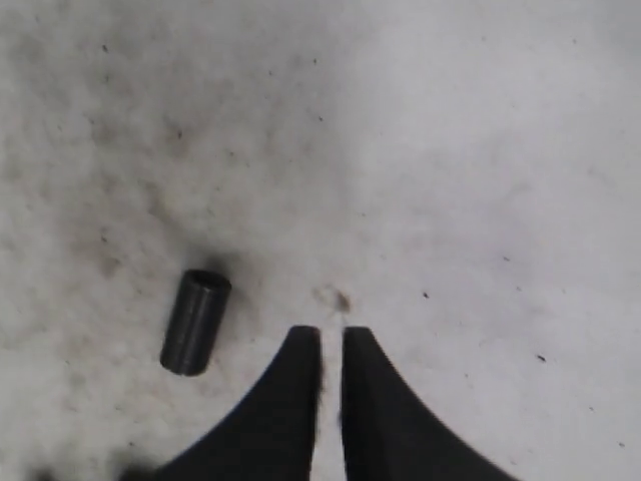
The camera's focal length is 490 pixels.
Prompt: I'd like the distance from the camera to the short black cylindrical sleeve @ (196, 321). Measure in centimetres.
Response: 17.6 centimetres, roughly.

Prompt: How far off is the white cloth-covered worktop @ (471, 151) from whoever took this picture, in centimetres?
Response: Maybe 17.6 centimetres.

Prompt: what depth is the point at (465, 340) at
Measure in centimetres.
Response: I'd estimate 18.6 centimetres.

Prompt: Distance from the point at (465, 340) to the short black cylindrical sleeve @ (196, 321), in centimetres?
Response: 9.9 centimetres

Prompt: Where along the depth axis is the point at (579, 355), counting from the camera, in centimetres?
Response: Depth: 18.5 centimetres.

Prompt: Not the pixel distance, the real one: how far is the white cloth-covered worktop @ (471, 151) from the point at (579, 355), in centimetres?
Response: Roughly 8.6 centimetres in a straight line.

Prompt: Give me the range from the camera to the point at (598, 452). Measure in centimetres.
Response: Around 18.9 centimetres.

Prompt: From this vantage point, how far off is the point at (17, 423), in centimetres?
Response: 20.3 centimetres, roughly.

